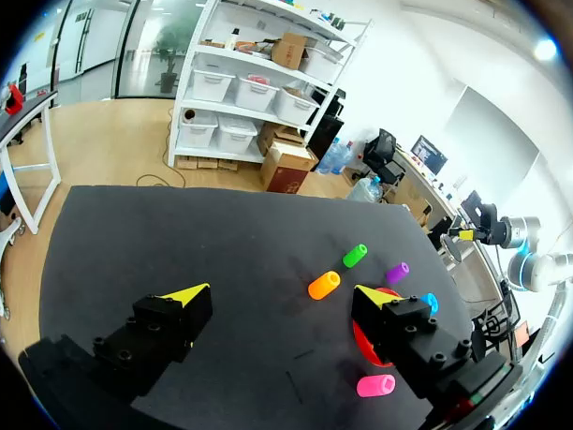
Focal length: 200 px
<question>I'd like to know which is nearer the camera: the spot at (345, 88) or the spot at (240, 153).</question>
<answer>The spot at (240, 153)</answer>
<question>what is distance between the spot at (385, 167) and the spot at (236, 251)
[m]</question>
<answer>2.58 m</answer>
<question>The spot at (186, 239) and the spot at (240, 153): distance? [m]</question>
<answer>1.46 m</answer>
